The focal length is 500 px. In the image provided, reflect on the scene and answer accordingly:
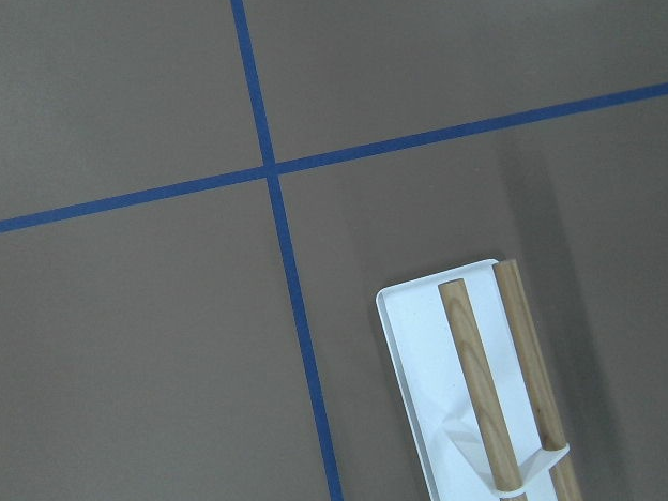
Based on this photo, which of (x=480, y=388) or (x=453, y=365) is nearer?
(x=480, y=388)

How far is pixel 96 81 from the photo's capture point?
41.8 centimetres

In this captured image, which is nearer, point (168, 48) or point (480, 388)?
point (480, 388)

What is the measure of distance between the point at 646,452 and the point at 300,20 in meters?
0.45

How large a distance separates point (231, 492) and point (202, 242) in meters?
0.20

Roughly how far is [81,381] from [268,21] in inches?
13.18

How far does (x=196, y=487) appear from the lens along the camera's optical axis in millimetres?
400

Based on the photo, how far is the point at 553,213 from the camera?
16.12 inches

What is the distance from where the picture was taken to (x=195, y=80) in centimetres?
41.8

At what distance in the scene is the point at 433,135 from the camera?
0.41 m

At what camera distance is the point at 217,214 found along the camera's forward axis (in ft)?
1.35

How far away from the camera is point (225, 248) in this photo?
410 mm

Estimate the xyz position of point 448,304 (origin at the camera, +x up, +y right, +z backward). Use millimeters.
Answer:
(-30, 63, -274)

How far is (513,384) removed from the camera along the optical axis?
0.40 meters

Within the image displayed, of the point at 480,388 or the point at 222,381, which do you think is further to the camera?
the point at 222,381

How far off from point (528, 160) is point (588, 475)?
0.856 ft

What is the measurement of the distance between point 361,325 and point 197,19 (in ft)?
0.95

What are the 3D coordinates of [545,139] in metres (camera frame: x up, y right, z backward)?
(0.092, 0.175, -0.413)

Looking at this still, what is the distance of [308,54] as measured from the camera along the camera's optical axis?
418 mm

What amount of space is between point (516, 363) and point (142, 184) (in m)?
0.34

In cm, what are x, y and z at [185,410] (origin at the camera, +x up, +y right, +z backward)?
(-13.0, -12.0, -40.3)
